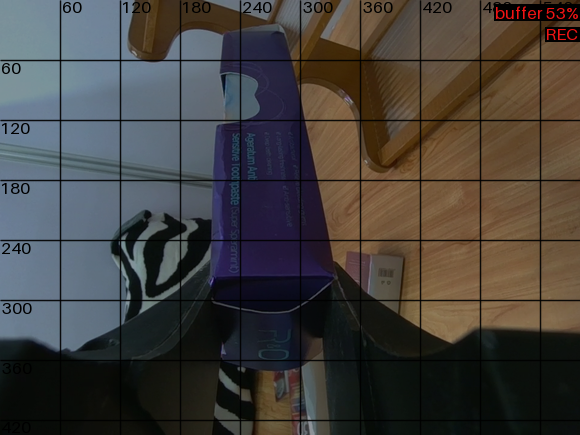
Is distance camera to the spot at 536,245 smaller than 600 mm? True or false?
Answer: true
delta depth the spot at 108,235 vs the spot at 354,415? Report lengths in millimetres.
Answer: 934
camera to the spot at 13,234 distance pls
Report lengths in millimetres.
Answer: 928
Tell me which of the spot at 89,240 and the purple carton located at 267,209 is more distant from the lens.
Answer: spot at 89,240
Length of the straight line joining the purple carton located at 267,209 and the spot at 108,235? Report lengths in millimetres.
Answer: 1002
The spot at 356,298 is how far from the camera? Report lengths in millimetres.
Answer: 98
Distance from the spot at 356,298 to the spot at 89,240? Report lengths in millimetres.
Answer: 1041
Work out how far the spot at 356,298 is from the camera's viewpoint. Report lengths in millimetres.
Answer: 98
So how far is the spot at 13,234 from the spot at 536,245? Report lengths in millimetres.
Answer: 1075
